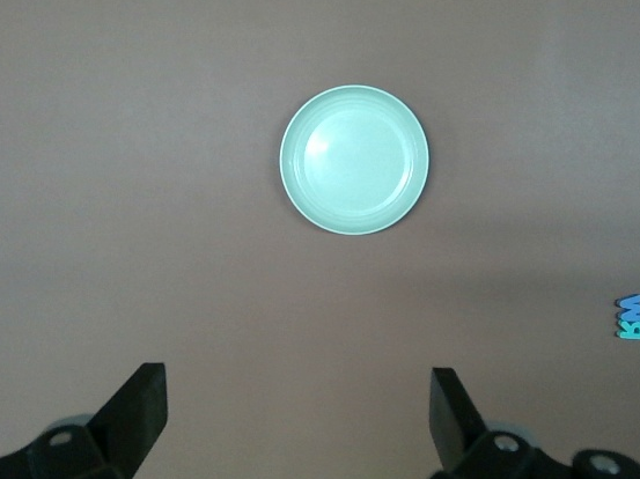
Is the breadth of the green plate smaller than 440 millimetres? True or false?
Answer:
True.
What is the direct line distance between the teal letter located at (631,330) and the green plate located at (353,150)? Use mm. Number only.
Answer:
471
